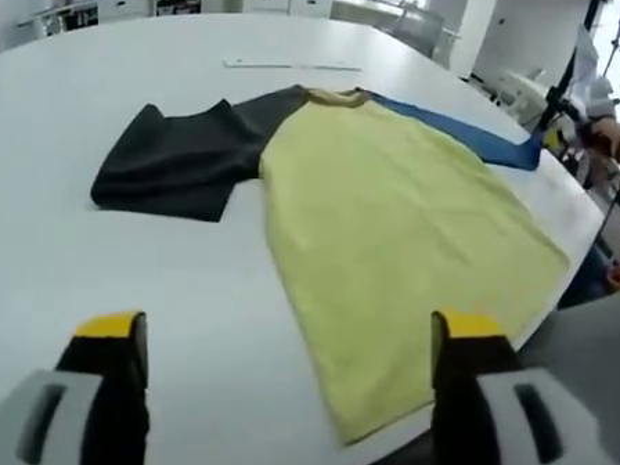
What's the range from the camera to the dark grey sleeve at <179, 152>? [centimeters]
26.6
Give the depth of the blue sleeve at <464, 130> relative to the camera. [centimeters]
45.8
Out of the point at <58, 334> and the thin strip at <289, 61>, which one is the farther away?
thin strip at <289, 61>
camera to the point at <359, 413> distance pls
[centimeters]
16.3
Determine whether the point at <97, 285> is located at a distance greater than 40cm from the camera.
No.
